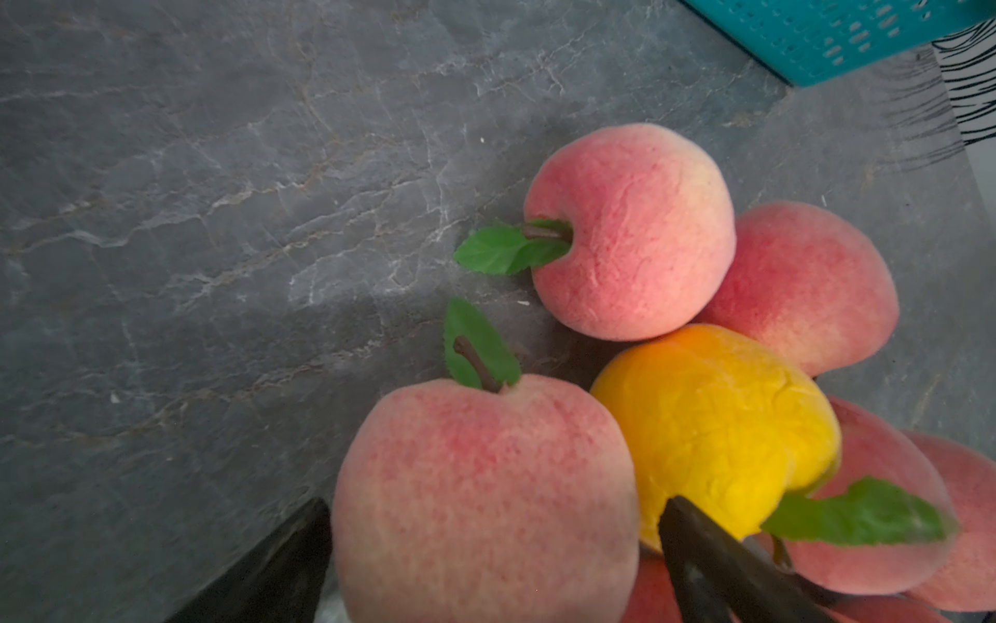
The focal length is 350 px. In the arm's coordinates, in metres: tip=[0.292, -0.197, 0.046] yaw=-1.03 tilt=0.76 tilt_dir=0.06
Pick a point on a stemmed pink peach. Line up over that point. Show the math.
Stemmed pink peach: pixel (485, 497)
Spot straight below the gripper: (495, 512)
Error right in the image ≈ -0.014 m
Error up in the image ≈ 0.012 m
Image right, in the arm's axes = (cos(yaw), sin(yaw)) = (cos(-1.03), sin(-1.03)) = (0.515, -0.857)
Image up, in the arm's axes = (-sin(yaw), cos(yaw)) = (0.857, 0.515)
Move = error right * image right + error up * image up = -0.014 * (0.515, -0.857) + 0.012 * (0.857, 0.515) = (0.003, 0.018) m
New position = tip + move = (0.292, -0.197) + (0.003, 0.018) = (0.295, -0.179) m
Length of the move = sqrt(0.003^2 + 0.018^2) = 0.018 m
Lined up before moving (within 0.02 m)? 0.018 < 0.02, so yes
